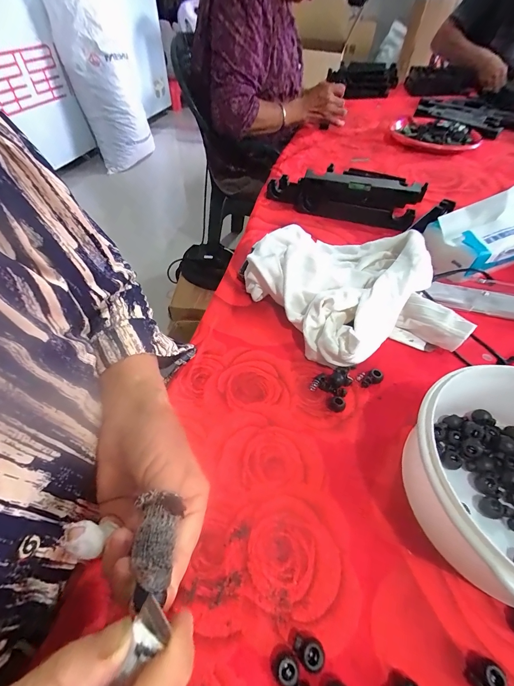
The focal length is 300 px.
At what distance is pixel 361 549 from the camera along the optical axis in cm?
22.3

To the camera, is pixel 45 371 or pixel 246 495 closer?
pixel 45 371

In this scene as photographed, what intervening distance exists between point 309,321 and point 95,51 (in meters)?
1.819

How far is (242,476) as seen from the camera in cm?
25.6

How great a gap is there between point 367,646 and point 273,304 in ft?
1.028

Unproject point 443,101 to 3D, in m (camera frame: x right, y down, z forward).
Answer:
(0.563, -0.728, 0.894)

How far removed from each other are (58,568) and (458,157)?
93.9cm

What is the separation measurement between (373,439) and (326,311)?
0.138 m

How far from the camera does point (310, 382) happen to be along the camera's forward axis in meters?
0.318

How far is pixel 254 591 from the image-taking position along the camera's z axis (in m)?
0.207

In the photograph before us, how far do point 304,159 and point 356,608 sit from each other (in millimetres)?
784

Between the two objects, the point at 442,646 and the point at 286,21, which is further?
the point at 286,21

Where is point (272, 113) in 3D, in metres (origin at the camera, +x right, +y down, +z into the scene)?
(0.038, -0.550, 0.713)

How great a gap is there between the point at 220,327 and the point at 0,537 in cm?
25.6

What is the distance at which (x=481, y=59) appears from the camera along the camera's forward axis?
0.982m

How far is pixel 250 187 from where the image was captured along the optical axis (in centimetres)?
86.2

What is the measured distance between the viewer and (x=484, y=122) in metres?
0.797

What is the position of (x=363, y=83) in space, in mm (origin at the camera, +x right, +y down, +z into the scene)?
(335, -816, 936)

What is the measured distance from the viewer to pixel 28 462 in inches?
6.79

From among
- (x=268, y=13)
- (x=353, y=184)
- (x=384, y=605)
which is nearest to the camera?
(x=384, y=605)

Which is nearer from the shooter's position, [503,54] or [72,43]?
[503,54]

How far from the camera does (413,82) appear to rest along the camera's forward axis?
3.435 ft

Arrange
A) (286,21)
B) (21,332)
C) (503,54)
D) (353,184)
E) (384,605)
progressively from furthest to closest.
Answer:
(503,54)
(286,21)
(353,184)
(384,605)
(21,332)
